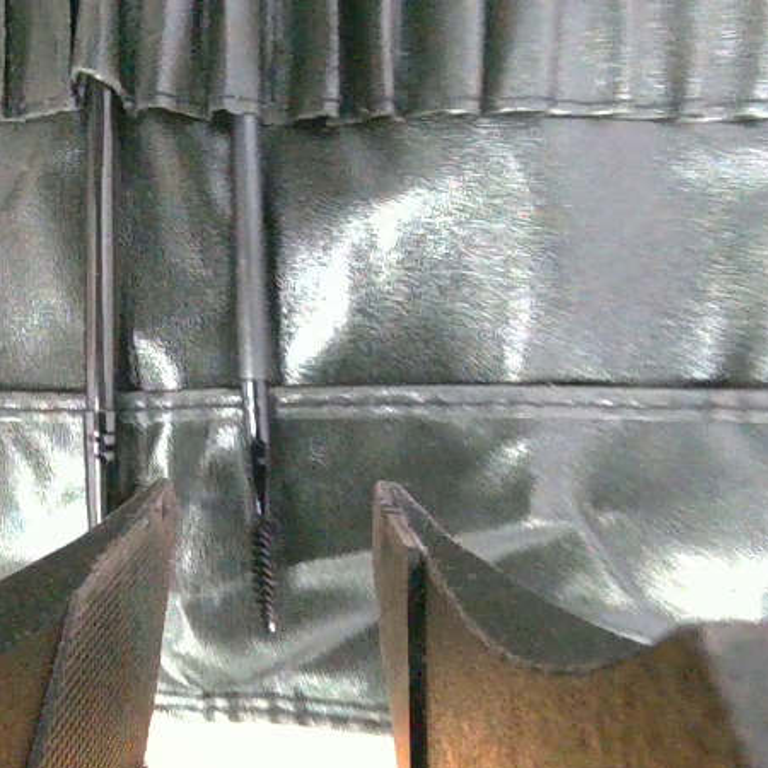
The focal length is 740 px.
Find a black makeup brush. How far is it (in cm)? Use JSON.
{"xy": [255, 325], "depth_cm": 15.9}
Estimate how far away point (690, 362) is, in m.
0.153
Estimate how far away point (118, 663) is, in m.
0.102
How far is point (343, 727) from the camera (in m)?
0.167
